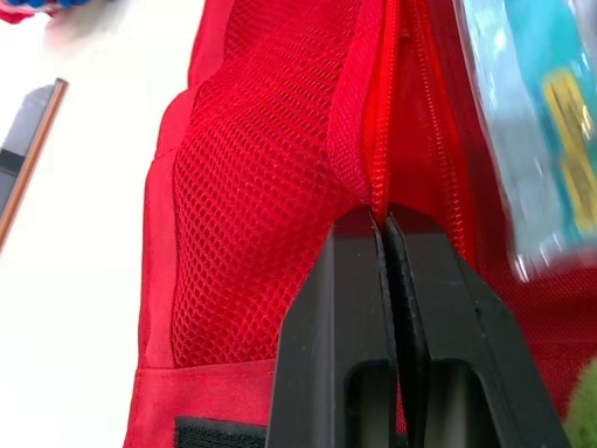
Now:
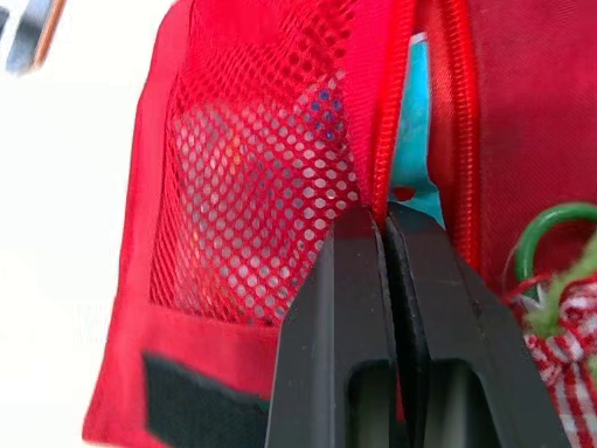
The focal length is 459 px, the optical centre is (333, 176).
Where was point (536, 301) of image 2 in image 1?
out of view
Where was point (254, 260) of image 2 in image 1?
out of view
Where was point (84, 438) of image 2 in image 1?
out of view
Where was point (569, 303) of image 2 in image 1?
out of view
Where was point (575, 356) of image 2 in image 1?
out of view
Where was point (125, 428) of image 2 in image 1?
out of view
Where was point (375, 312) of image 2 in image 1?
on the gripper
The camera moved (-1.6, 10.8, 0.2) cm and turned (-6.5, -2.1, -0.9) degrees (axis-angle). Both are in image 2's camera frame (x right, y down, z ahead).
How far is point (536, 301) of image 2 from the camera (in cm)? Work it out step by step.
Same point in image 1: out of view, so can't triangulate
Estimated depth ≈ 8.4 cm
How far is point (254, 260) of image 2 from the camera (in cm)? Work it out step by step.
Same point in image 1: out of view, so can't triangulate
Estimated depth ≈ 12.1 cm
